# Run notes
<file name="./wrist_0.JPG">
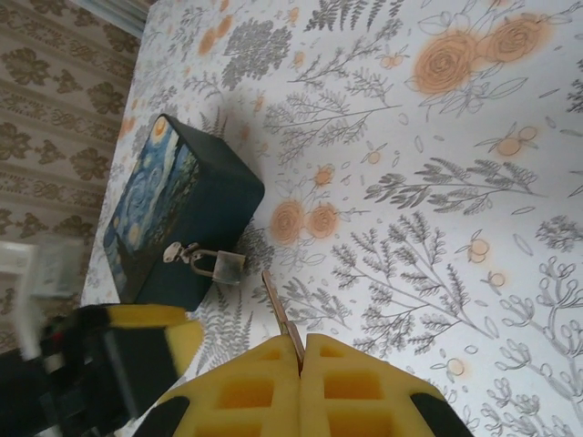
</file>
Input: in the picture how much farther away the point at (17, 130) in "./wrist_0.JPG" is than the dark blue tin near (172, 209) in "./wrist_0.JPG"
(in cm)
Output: 32.5 centimeters
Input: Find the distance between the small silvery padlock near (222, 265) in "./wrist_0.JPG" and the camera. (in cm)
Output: 33.1 centimeters
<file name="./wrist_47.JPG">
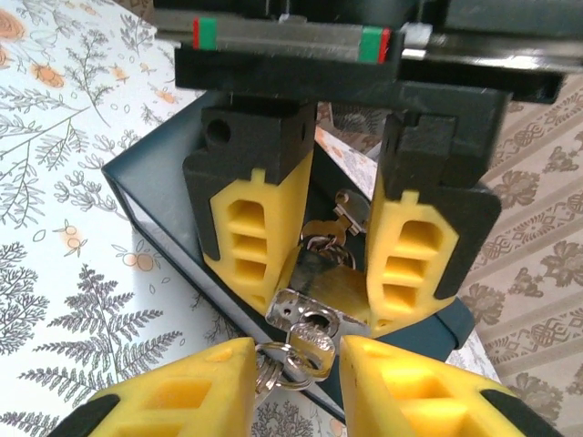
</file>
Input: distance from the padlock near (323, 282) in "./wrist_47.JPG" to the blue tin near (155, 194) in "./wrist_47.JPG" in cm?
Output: 7.2 centimeters
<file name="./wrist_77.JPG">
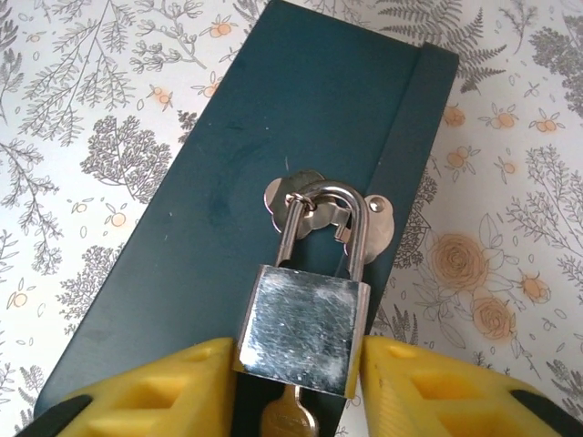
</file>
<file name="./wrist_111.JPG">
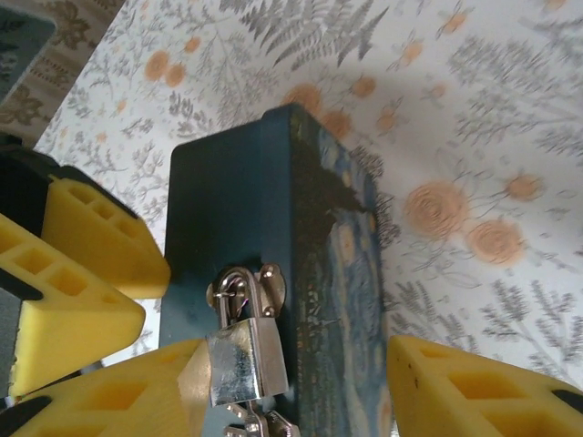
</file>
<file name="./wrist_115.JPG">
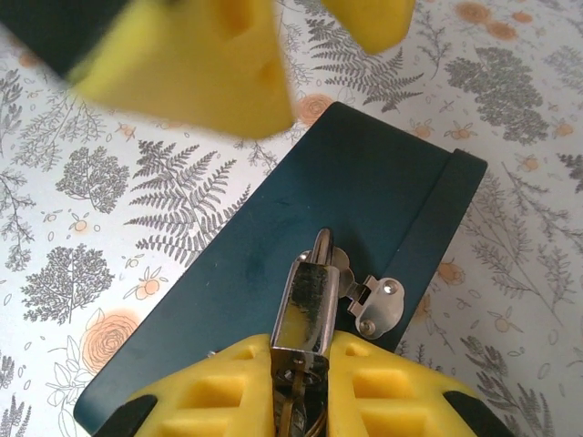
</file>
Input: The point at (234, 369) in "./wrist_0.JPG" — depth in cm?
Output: 7.3 centimeters
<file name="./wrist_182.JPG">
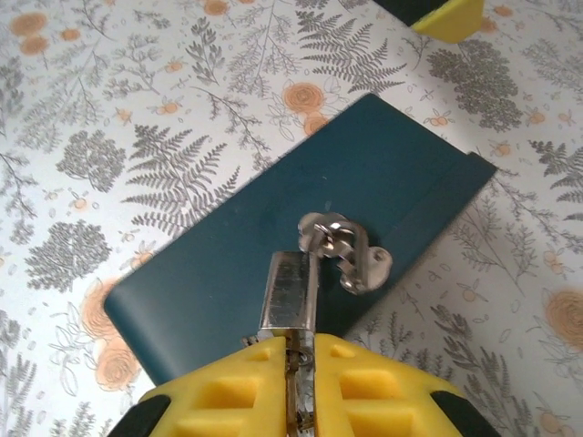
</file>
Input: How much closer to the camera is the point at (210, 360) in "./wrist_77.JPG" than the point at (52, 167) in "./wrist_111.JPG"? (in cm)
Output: 7.4 centimeters
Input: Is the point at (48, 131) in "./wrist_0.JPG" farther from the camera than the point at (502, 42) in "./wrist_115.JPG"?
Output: yes
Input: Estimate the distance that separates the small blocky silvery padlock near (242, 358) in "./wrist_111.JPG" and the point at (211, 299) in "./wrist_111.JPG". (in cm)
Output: 3.2 centimeters
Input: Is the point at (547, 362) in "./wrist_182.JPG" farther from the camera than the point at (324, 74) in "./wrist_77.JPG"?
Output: yes
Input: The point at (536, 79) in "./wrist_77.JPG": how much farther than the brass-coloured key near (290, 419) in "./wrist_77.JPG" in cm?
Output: 20.8 centimeters
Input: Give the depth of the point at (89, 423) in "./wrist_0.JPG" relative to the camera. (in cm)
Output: 20.8 centimeters
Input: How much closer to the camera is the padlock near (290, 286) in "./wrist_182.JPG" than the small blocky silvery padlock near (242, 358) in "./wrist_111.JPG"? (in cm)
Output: 2.7 centimeters
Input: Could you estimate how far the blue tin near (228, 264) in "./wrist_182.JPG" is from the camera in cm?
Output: 13.2 centimeters
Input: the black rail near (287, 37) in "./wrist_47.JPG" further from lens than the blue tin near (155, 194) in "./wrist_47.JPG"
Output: no
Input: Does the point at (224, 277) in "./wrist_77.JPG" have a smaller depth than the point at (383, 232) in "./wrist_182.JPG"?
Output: yes
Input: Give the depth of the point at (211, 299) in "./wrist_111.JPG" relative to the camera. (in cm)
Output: 14.7 centimeters
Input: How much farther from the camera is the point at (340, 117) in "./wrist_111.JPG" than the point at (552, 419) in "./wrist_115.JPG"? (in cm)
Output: 7.5 centimeters
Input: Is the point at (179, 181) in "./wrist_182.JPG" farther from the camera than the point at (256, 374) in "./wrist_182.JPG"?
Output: yes
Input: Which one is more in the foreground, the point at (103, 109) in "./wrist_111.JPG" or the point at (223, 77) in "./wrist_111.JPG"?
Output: the point at (223, 77) in "./wrist_111.JPG"
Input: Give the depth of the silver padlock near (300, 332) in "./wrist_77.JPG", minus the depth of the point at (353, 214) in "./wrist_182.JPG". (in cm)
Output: -5.4 centimeters
